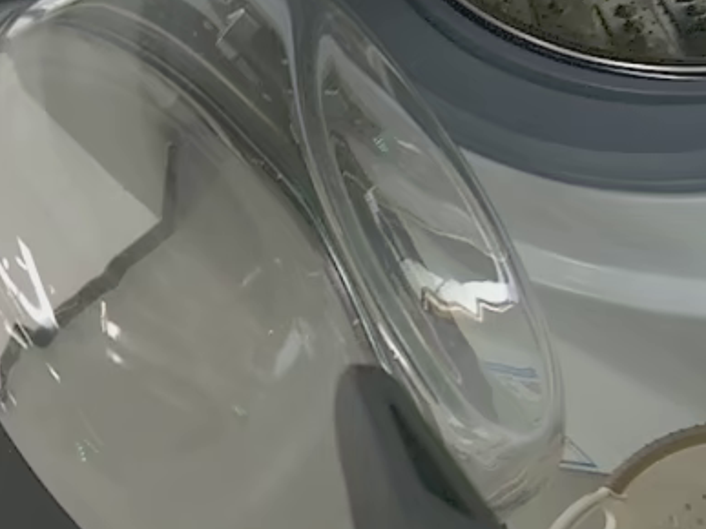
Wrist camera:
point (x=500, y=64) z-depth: 55.6 centimeters
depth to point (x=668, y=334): 57.3 centimeters
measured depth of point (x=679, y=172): 49.6 centimeters
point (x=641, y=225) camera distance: 53.7 centimeters
